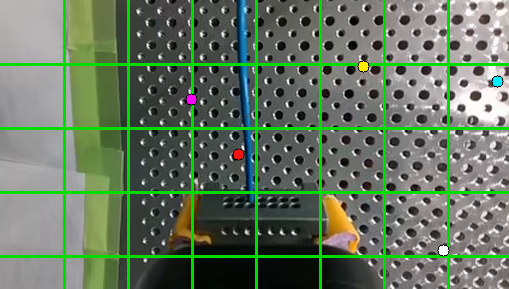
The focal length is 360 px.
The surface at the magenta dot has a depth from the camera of 13.2 inches.
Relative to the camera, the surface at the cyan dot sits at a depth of 11.5 inches.
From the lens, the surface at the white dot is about 12.6 inches away.
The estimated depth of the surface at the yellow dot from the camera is 12.1 inches.
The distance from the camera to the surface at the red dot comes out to 13.4 inches.
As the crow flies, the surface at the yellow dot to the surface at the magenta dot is 6.1 inches.
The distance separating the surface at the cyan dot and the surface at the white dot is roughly 5.9 inches.
